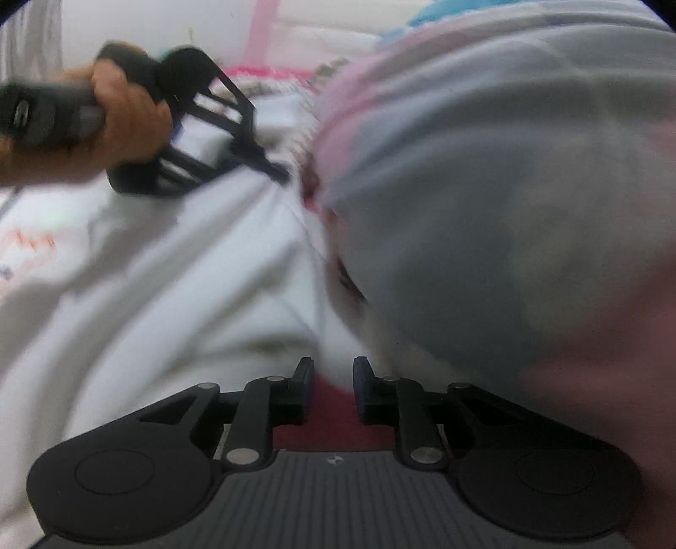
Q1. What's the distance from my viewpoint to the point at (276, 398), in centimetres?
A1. 8.4 cm.

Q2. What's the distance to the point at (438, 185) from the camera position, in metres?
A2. 0.100 m.

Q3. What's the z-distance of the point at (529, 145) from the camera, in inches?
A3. 2.7 in.

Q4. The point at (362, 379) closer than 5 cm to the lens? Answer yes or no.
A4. No.

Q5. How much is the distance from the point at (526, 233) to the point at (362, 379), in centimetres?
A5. 6.8 cm.

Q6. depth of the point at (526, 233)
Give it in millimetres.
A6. 72 mm.

